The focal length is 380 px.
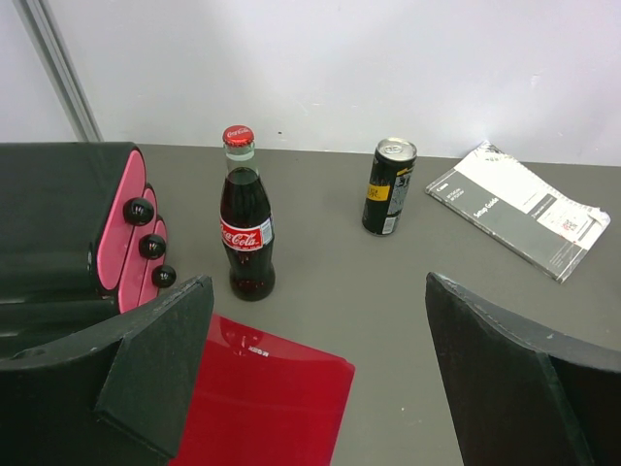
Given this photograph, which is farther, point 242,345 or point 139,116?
point 139,116

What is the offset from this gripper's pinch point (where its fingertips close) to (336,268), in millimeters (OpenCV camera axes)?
(29, 31, 400)

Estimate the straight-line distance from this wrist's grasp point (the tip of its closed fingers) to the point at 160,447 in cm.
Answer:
7.5

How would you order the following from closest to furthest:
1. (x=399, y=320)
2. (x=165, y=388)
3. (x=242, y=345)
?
(x=165, y=388), (x=242, y=345), (x=399, y=320)

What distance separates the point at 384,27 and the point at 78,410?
2.063ft

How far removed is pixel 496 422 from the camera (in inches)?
3.48

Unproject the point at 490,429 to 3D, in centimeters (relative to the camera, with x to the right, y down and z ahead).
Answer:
(4.3, 4.8, 9.1)

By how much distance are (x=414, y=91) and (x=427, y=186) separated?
0.544 feet

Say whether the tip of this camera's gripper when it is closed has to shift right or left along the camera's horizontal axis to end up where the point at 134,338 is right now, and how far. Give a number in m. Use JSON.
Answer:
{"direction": "left", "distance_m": 0.043}

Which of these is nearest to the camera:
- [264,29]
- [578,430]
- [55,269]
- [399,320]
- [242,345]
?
[578,430]

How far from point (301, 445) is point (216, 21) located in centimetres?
57.9

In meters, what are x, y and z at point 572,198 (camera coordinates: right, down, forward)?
(0.475, -0.065, 0.692)

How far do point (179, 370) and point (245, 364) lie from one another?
0.349 meters

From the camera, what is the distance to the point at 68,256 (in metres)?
0.316

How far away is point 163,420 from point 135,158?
1.257 ft

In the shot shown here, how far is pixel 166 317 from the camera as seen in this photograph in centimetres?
10.6

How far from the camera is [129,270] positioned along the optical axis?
1.292 ft

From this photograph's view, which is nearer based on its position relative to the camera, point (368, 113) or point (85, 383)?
point (85, 383)

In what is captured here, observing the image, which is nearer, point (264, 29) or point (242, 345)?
point (242, 345)

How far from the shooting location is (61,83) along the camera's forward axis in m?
0.595

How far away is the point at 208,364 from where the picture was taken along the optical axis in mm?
440

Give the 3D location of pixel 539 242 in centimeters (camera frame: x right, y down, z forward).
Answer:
(35.8, 1.4, 60.2)

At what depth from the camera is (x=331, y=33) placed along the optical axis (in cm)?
57.8

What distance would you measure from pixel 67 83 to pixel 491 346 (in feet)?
2.377

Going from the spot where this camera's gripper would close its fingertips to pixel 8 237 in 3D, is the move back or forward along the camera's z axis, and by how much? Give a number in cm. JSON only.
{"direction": "forward", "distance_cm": 17.3}

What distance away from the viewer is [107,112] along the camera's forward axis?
26.19 inches

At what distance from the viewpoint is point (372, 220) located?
0.576 meters
